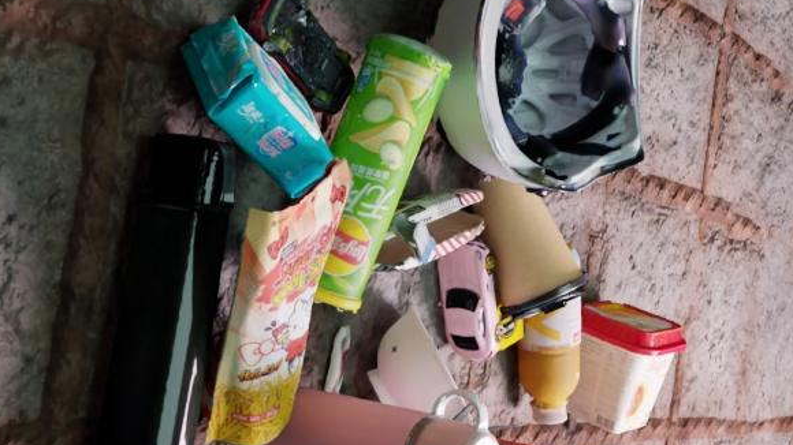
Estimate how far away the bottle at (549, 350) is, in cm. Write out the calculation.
Edges: (556, 308), (549, 425)
Real size across the line of sight ≈ 12.2 cm
Apparent size = √((556 - 549)² + (425 - 308)²) = 117 px
Focal length ≈ 1250 px
Depth = focal length × real size / apparent size = 1250 × 12.2 / 117 = 130.3 cm
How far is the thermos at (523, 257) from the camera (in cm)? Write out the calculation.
Edges: (500, 180), (540, 313)
Real size across the line of sight ≈ 13.5 cm
Apparent size = √((540 - 500)² + (313 - 180)²) = 139 px
Depth = focal length × real size / apparent size = 1250 × 13.5 / 139 = 121.4 cm
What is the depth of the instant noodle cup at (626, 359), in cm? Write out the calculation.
Edges: (640, 308), (602, 429)
Real size across the line of sight ≈ 14.2 cm
Apparent size = √((640 - 602)² + (429 - 308)²) = 127 px
Depth = focal length × real size / apparent size = 1250 × 14.2 / 127 = 139.8 cm
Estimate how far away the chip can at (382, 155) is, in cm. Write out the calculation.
Edges: (417, 41), (317, 301)
Real size across the line of sight ≈ 22.4 cm
Apparent size = √((417 - 317)² + (301 - 41)²) = 279 px
Depth = focal length × real size / apparent size = 1250 × 22.4 / 279 = 100.4 cm
